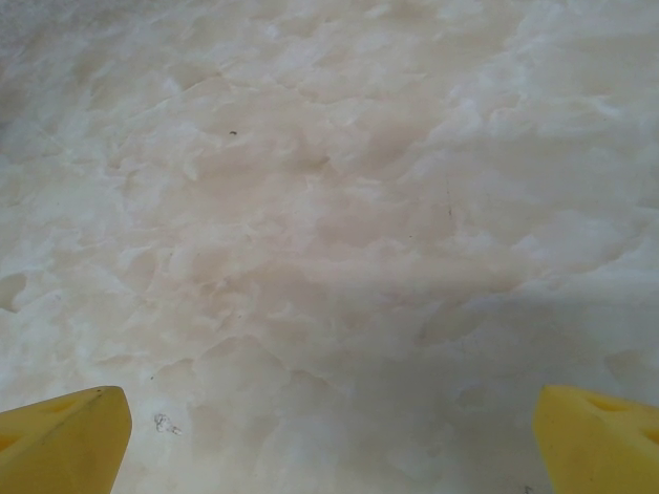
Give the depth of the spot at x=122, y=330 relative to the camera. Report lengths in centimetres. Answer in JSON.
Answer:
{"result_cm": 22.0}
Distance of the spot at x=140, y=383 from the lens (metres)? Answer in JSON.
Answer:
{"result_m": 0.202}
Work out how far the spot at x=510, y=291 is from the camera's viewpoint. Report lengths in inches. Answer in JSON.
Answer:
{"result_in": 6.8}
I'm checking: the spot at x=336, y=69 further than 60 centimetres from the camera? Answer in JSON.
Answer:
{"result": false}
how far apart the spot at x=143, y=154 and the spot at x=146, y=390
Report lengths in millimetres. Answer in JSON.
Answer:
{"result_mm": 163}
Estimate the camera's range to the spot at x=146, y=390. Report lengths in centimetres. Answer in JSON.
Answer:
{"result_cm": 19.9}
